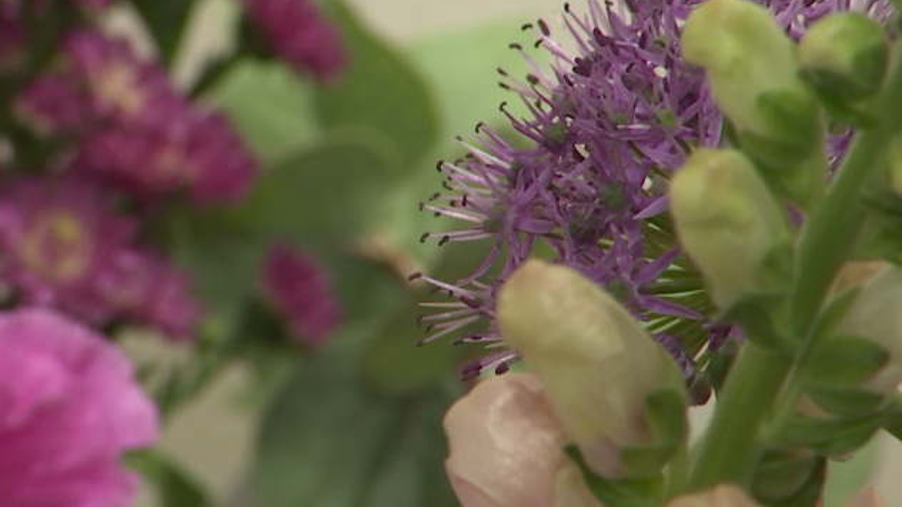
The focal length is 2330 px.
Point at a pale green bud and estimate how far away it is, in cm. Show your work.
Location: (588, 360)
Edge pixels: (523, 263), (657, 472)
Size in the image = √((657 − 523)² + (472 − 263)²) = 248 px
Physical size ≈ 2.3 cm
Distance from the camera = focal length × physical size / size in the image = 2330 × 2.3 / 248 = 21.6 cm
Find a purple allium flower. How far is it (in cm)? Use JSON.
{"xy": [621, 129], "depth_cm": 23.7}
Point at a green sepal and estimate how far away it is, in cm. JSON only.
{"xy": [829, 433], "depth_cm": 21.7}
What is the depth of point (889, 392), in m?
0.22
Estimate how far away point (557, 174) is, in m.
0.24
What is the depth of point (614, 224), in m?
0.24
